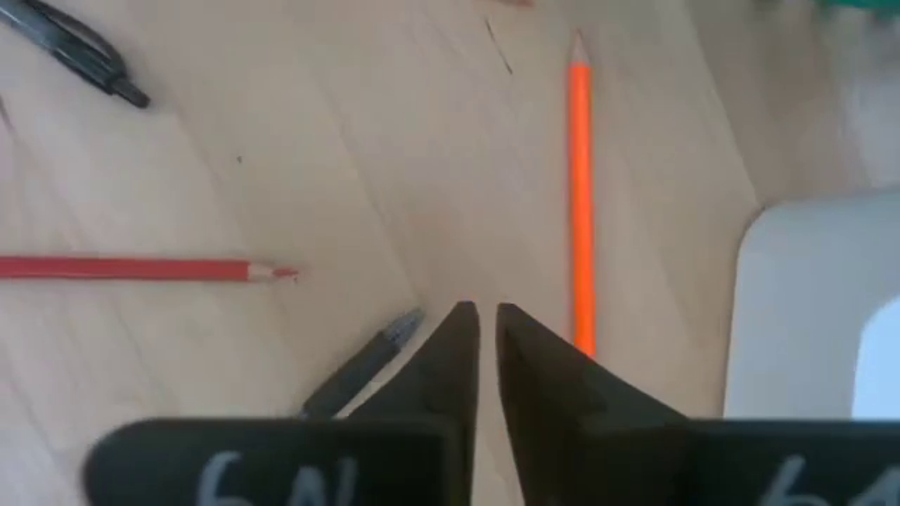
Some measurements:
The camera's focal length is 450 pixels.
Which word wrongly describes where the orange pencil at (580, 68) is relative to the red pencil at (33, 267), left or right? left
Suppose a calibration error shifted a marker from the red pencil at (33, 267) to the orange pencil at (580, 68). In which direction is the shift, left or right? right
